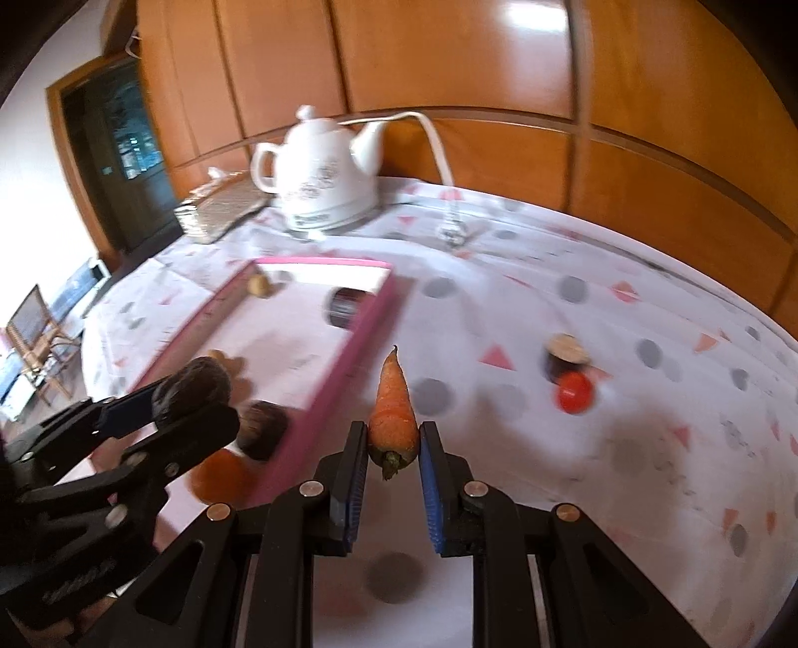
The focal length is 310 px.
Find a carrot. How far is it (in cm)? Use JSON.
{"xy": [392, 426], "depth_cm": 11.2}
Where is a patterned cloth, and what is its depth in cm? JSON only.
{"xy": [527, 273], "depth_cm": 27.8}
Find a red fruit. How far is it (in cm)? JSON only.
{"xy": [574, 390], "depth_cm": 17.8}
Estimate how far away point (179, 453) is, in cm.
8.7
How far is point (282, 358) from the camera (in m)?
0.248
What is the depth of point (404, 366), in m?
0.226
